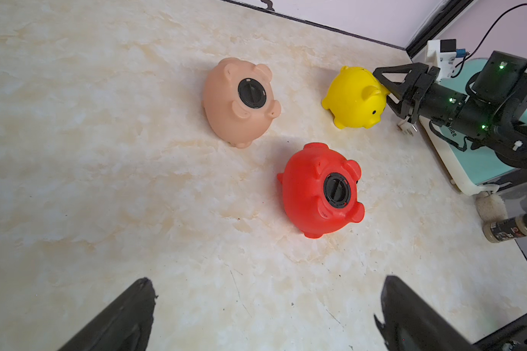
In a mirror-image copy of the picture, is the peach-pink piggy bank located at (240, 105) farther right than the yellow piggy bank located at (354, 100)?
yes
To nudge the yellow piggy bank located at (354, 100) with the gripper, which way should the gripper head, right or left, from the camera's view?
right
